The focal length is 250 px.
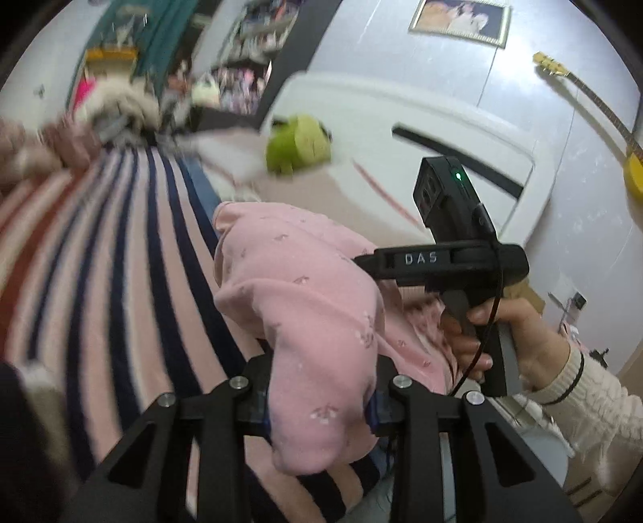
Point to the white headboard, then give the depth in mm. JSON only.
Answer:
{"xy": [422, 117], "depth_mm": 732}

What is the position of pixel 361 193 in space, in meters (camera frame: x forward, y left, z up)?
(0.828, -0.144, 0.276)

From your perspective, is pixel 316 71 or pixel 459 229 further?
pixel 316 71

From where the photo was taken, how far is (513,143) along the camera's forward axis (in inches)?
20.76

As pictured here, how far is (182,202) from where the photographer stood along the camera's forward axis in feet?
1.913

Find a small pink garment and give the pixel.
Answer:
[306, 290]

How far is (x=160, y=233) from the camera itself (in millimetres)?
436

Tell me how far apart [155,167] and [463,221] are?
1.013 m

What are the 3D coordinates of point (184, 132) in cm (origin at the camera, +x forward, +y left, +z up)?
(127.3, 91.0, 93.6)

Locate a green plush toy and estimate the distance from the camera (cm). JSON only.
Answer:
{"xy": [299, 145], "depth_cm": 78.3}

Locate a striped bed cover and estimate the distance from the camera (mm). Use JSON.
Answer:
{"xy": [121, 250], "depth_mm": 344}

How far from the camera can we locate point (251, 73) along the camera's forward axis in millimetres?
1517

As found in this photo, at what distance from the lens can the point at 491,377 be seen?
16.3cm

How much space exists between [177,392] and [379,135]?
1017mm

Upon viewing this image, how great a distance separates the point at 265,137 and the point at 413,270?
4.125 ft

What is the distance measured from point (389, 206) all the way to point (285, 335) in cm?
81.1

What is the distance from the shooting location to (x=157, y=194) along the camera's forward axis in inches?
22.62

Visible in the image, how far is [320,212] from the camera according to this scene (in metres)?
0.657

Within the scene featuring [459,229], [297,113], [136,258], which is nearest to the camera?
[459,229]

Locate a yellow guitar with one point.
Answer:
(631, 165)

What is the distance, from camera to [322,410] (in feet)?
0.251
